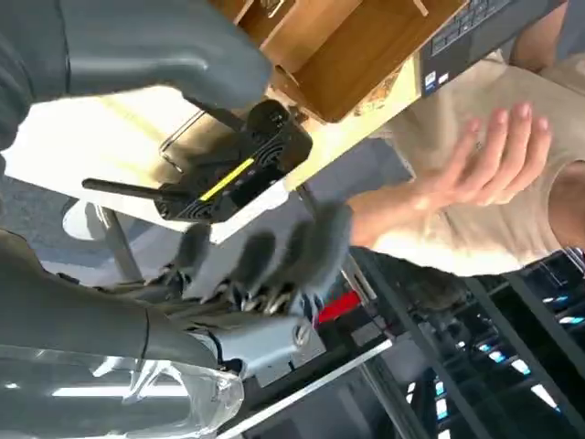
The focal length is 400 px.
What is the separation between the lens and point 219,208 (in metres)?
0.497

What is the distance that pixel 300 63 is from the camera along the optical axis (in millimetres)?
334

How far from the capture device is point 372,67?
0.300 meters

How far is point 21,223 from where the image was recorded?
1.480 meters

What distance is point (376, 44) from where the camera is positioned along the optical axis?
0.297 m

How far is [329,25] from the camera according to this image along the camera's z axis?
311 mm

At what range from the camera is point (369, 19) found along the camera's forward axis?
300 millimetres
